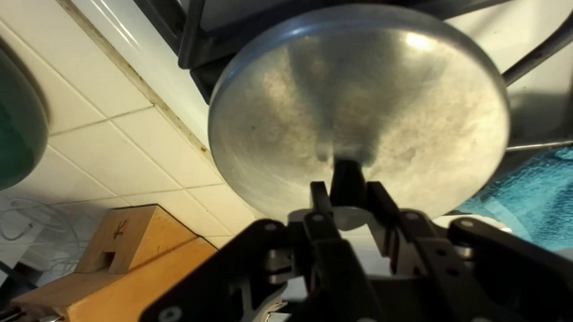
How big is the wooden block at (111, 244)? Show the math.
True size ≈ 12.4 cm
Opposite edges: (79, 261), (170, 215)
Apparent size = √((170 − 79)² + (261 − 215)²) = 102 px
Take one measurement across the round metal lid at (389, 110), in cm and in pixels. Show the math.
True size ≈ 13.6 cm
Opposite edges: (209, 115), (507, 108)
Apparent size = √((507 − 209)² + (115 − 108)²) = 298 px
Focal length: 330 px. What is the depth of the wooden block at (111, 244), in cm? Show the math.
Distance = focal length × true size / apparent size = 330 × 12.4 / 102 = 40.1 cm
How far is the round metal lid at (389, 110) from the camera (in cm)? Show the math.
Distance = focal length × true size / apparent size = 330 × 13.6 / 298 = 15.1 cm
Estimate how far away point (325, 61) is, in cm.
13.3
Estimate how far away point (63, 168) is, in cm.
38.5
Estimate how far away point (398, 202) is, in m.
0.194
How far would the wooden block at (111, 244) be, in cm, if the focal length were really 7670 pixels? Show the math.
Distance = focal length × true size / apparent size = 7670 × 12.4 / 102 = 932.4 cm
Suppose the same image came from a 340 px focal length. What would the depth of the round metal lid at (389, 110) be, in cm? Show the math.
Distance = focal length × true size / apparent size = 340 × 13.6 / 298 = 15.5 cm
